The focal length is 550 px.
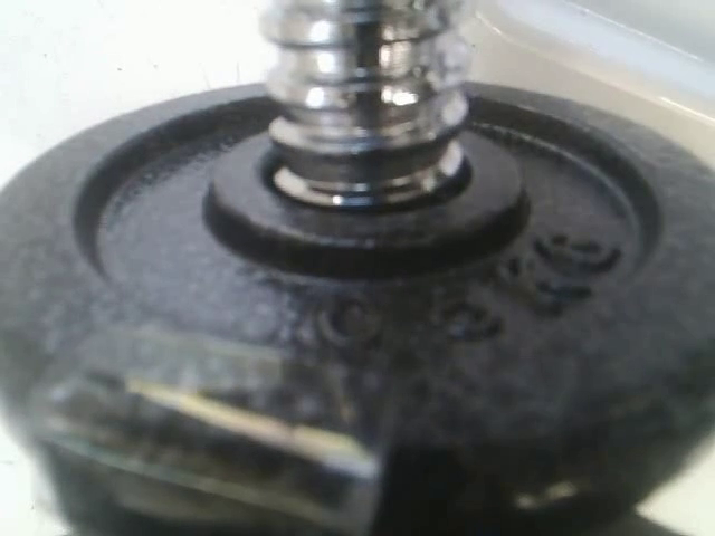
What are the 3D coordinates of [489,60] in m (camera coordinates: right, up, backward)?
(0.042, 0.057, -0.171)

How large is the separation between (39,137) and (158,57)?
46mm

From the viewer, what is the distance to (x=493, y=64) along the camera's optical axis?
0.17m

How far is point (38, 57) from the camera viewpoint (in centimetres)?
17.3

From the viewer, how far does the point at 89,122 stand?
6.92 inches

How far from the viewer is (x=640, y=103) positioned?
0.17m

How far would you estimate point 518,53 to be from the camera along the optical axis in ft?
0.56

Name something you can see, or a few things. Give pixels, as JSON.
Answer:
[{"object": "thread", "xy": [369, 102]}]

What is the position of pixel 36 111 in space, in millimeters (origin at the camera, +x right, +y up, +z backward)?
(-101, 42, -176)

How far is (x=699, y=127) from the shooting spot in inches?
6.77

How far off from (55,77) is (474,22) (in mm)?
131

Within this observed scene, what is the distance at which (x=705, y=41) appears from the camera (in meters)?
0.17

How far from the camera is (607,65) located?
0.556 feet

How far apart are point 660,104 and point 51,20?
7.43 inches

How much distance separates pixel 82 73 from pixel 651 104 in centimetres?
17.7
